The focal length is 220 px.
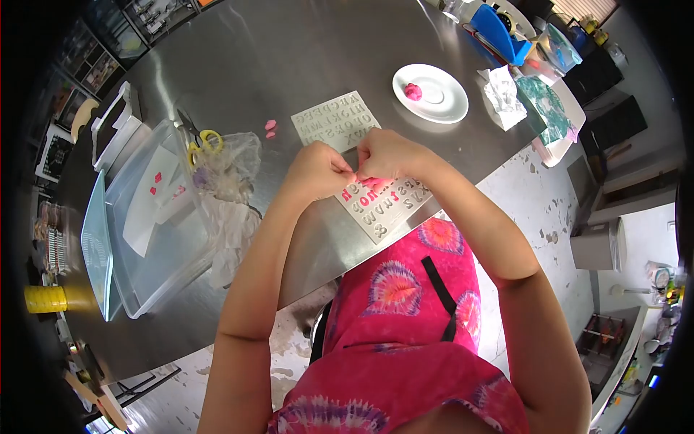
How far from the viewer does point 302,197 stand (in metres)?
0.252

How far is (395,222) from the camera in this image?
31.8cm

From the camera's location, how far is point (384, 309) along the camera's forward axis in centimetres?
37.9

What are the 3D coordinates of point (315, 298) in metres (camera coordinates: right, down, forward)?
(-0.192, 0.403, 1.041)

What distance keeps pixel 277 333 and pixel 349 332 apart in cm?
86.4

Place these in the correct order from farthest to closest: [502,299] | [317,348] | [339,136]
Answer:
[317,348] > [339,136] > [502,299]

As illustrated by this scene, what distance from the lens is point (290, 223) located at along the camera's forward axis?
0.256 m

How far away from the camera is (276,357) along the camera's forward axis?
0.995 metres

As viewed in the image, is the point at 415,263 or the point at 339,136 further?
the point at 415,263

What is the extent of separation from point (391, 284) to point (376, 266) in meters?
0.051

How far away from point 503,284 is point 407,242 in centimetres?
29.2

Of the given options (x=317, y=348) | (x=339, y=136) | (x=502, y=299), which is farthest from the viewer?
(x=317, y=348)

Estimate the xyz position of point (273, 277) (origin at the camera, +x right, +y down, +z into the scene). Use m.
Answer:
(-0.099, 0.073, 0.254)

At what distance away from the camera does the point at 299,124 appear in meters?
0.336

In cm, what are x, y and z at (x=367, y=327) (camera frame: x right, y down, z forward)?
(2.2, 17.9, 33.2)

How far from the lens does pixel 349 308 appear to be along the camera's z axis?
0.406 metres

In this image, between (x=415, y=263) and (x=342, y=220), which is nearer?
(x=342, y=220)

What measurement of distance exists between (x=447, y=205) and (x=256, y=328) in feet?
0.896

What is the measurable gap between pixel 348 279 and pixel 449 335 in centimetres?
23.9

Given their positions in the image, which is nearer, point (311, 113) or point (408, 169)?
point (408, 169)

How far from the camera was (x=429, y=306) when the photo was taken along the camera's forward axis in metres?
0.410

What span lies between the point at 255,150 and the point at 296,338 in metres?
1.022

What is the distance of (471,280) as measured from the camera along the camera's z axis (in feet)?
1.462
